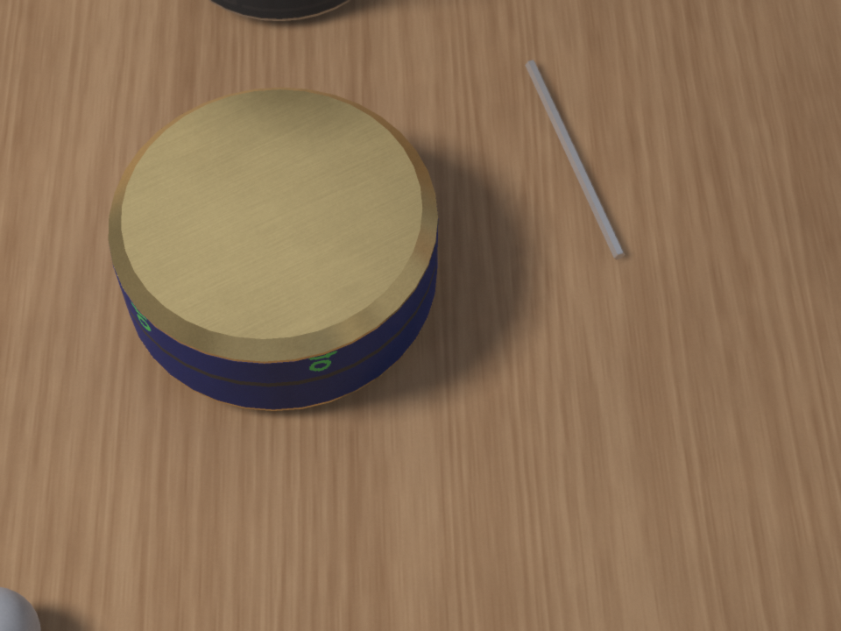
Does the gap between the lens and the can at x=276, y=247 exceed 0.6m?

no

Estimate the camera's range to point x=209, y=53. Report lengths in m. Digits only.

0.445

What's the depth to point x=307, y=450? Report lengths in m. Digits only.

0.378

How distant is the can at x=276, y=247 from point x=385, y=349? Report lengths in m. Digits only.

0.038

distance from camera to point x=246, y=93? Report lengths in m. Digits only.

0.393

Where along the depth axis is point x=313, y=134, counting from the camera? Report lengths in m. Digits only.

0.386

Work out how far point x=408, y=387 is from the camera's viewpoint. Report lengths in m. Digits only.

0.387

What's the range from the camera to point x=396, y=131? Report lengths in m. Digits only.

0.389

